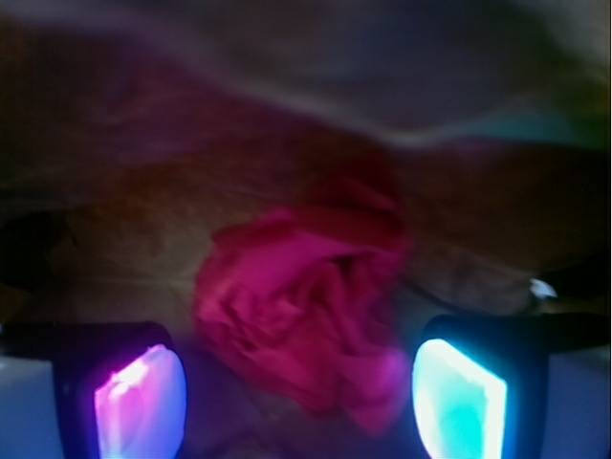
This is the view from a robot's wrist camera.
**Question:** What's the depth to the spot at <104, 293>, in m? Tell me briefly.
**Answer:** The spot at <104, 293> sits 0.098 m from the camera.

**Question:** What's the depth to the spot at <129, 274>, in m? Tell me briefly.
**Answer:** The spot at <129, 274> sits 0.100 m from the camera.

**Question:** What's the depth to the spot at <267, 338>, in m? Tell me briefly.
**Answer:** The spot at <267, 338> sits 0.073 m from the camera.

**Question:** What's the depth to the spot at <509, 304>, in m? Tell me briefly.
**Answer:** The spot at <509, 304> sits 0.082 m from the camera.

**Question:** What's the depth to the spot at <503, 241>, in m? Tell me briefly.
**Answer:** The spot at <503, 241> sits 0.082 m from the camera.

